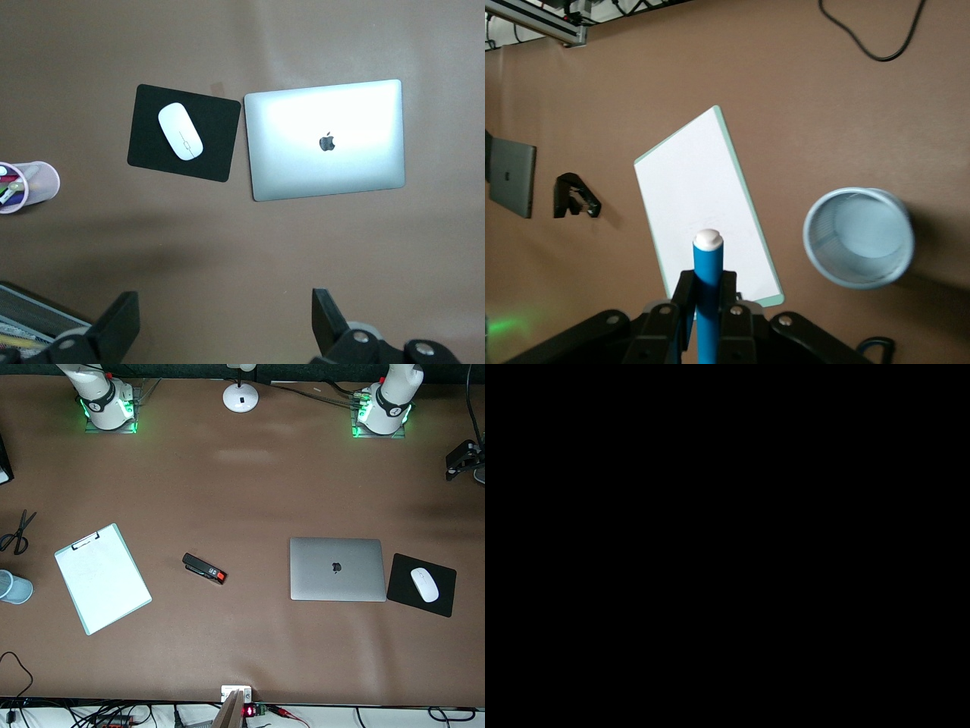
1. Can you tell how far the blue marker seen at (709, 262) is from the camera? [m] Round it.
0.14
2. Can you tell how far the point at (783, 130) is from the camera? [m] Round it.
0.40
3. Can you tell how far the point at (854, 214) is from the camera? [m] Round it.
0.34
